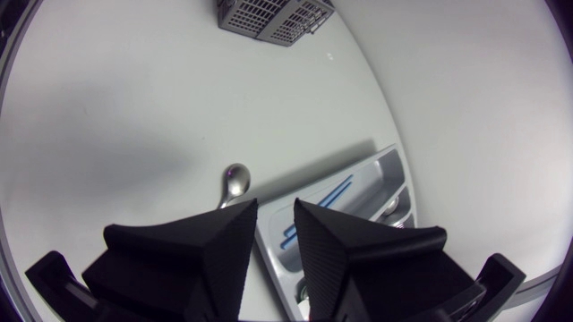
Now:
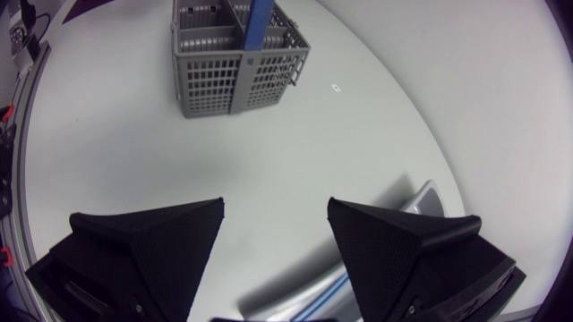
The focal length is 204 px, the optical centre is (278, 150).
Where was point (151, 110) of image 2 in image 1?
[189, 13]
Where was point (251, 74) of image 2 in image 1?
[292, 10]
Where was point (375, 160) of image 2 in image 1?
[352, 117]
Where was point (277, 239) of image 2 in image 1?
[280, 142]
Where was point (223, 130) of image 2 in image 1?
[247, 47]
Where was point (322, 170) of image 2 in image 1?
[316, 105]
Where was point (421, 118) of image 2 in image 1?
[387, 108]
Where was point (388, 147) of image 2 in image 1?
[361, 113]
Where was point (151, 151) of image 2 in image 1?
[184, 40]
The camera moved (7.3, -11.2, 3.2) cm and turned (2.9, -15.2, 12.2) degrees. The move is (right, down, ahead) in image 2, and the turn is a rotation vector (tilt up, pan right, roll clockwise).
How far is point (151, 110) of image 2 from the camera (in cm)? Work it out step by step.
In image 1: (189, 13)
Lens distortion: too large to triangulate
Depth by eye ≈ 24.6 cm
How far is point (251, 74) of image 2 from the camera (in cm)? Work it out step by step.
In image 1: (292, 10)
Lens distortion: too large to triangulate
Depth by eye ≈ 21.7 cm
